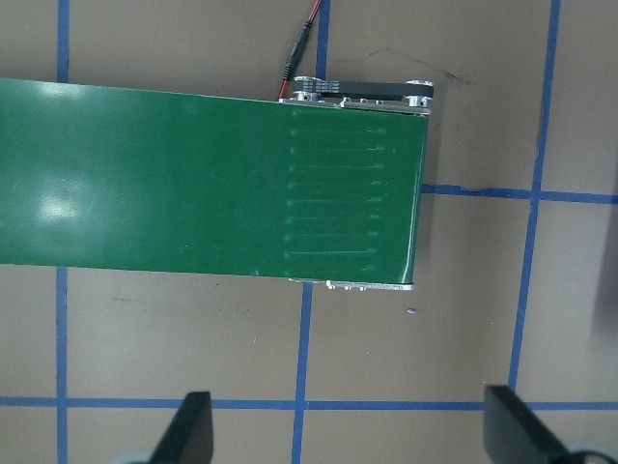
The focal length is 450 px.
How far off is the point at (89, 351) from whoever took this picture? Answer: 0.453 m
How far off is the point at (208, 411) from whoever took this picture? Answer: 0.141 m
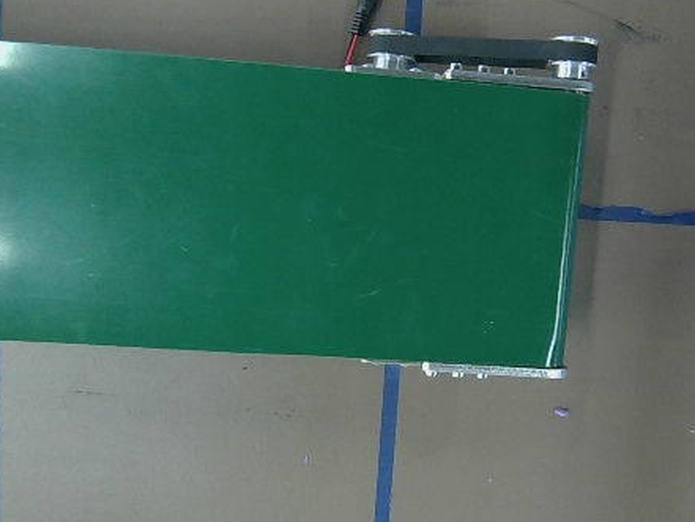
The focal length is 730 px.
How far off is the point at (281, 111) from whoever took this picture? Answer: 0.376 m
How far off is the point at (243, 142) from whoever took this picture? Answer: 0.378 m
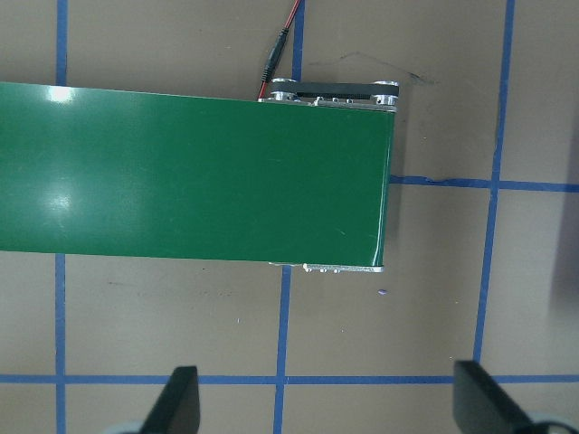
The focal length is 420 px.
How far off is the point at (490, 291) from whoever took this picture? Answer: 0.502 m
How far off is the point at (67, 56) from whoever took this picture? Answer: 0.425 m
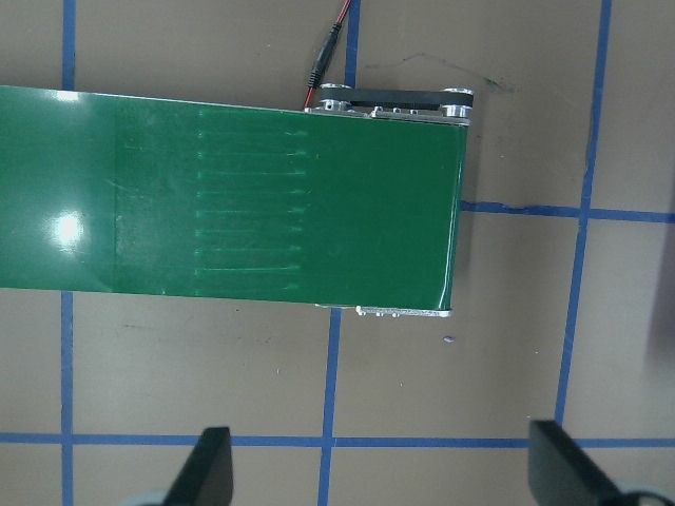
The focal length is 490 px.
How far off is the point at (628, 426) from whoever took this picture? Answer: 0.514 m
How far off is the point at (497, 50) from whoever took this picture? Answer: 0.447 m
